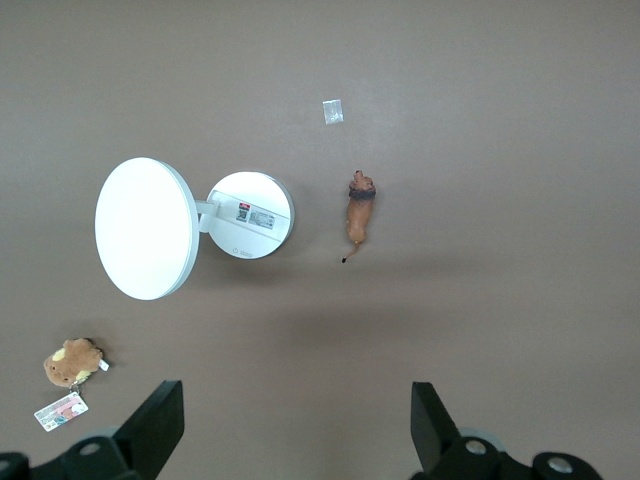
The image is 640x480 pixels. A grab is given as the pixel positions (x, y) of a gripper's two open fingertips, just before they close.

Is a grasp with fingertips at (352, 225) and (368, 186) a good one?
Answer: No

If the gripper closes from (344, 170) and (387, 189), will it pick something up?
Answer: Yes

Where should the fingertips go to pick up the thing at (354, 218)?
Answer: [[339, 202], [381, 209]]

